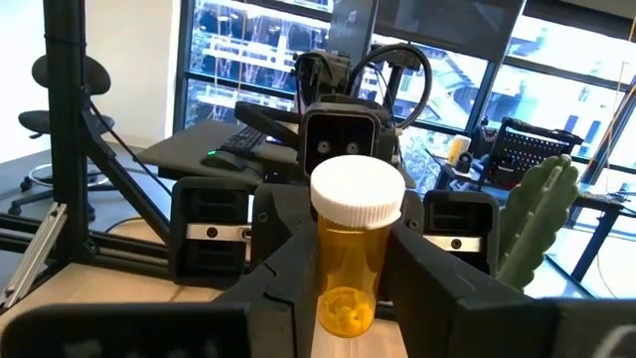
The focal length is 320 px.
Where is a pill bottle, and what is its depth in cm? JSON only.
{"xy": [359, 187], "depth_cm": 9.2}
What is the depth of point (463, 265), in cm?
7.3
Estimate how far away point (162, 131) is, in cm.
338.4
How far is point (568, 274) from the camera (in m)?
2.770
